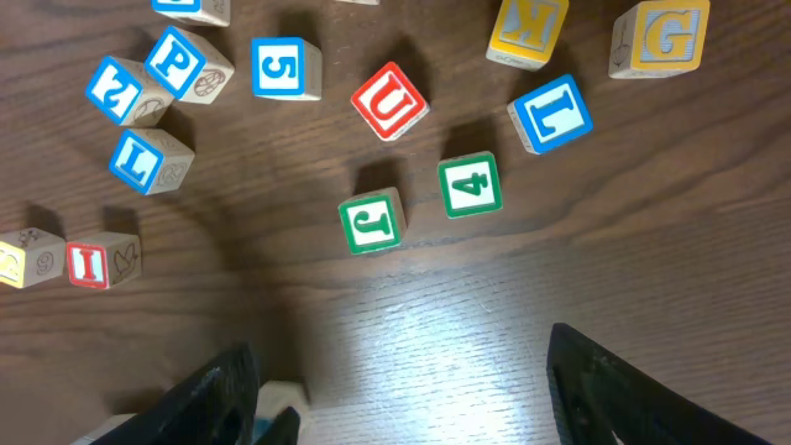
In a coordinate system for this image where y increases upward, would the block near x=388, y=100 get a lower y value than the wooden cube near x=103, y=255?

No.

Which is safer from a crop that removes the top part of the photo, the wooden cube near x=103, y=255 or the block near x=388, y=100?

The wooden cube.

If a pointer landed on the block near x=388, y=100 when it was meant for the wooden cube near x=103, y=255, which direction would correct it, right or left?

Left.

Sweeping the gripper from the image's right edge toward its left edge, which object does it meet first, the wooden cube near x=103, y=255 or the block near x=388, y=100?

The block.

